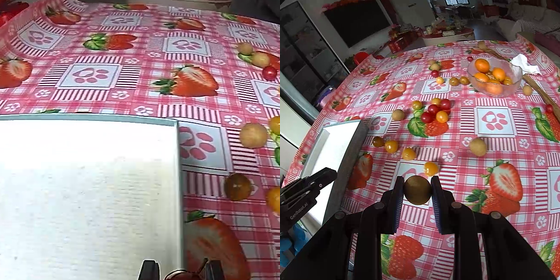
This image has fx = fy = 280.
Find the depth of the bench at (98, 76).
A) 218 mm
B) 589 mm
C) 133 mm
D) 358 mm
D)
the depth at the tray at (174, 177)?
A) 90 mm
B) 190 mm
B)
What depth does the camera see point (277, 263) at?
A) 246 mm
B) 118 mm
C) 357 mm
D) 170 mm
D)
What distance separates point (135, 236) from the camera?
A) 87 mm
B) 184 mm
B)
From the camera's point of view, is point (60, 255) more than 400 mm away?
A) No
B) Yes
A)
